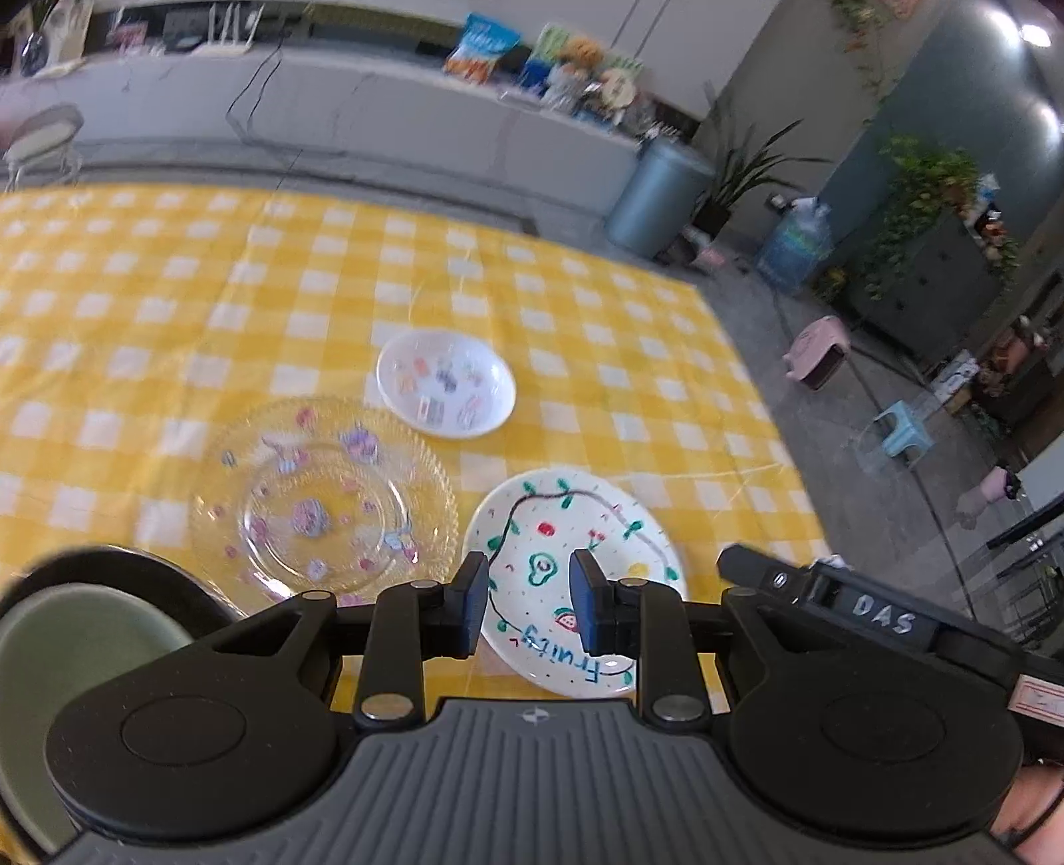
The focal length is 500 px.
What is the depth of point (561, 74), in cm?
129.8
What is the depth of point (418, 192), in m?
1.29
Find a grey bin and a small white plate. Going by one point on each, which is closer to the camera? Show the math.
Grey bin: at (656, 205), depth ≈ 142.1 cm
Small white plate: at (445, 382), depth ≈ 33.4 cm
Compare the depths: 33.4 < 142.1
Closer: small white plate
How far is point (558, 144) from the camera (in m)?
1.40
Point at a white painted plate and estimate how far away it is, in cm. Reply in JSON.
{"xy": [540, 515], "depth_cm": 29.6}
